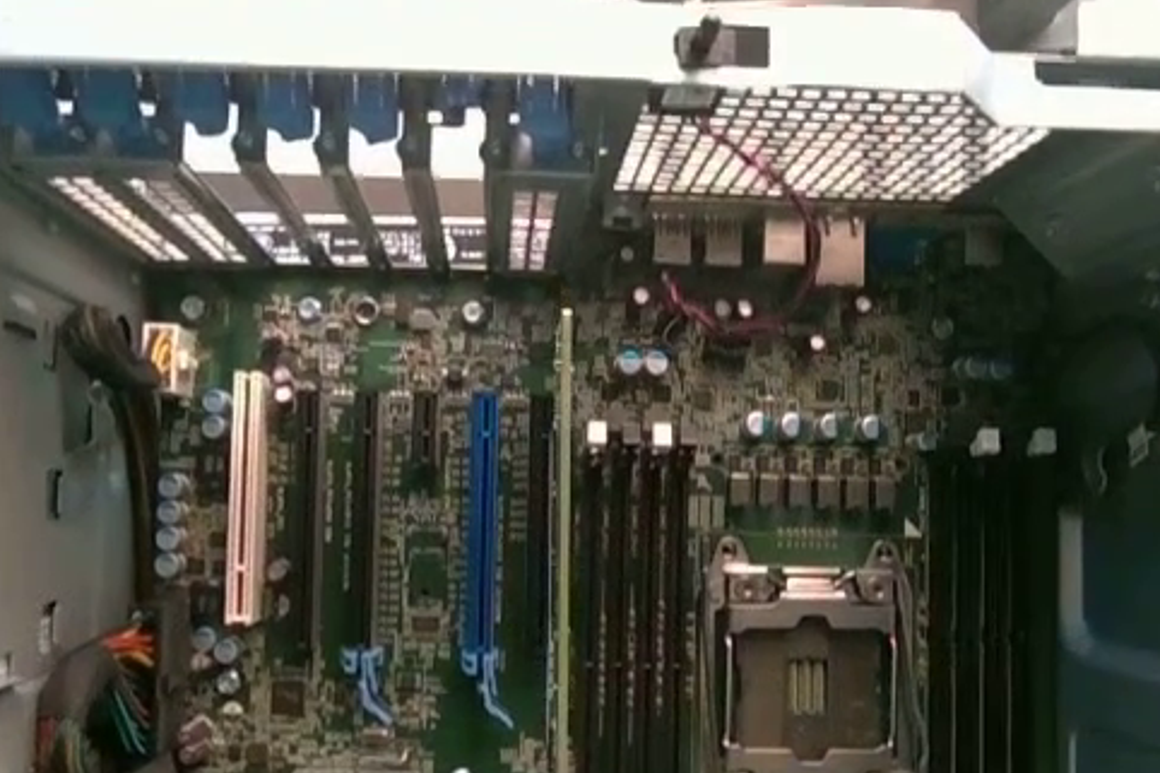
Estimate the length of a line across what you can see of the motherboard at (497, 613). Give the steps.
True size ≈ 29.9 cm
Opposite edges: (193, 616), (1031, 609)
Size in pixels = √((1031 − 193)² + (616 − 609)²) = 838 px
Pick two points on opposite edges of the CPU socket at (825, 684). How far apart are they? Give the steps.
True size ≈ 7.3 cm
Opposite edges: (703, 680), (908, 687)
Size in pixels = √((908 − 703)² + (687 − 680)²) = 205 px
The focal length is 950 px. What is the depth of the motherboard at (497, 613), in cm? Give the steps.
Distance from the camera = focal length × true size / size in pixels = 950 × 29.9 / 838 = 33.9 cm
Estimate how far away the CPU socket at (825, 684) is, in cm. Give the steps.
Distance from the camera = focal length × true size / size in pixels = 950 × 7.3 / 205 = 33.8 cm
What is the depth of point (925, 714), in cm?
33.5
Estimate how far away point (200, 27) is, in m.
0.19
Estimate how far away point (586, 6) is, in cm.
19.3
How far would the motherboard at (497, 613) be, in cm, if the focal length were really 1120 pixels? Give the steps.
Distance from the camera = focal length × true size / size in pixels = 1120 × 29.9 / 838 = 40.0 cm
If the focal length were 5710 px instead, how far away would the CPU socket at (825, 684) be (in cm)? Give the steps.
Distance from the camera = focal length × true size / size in pixels = 5710 × 7.3 / 205 = 203.3 cm
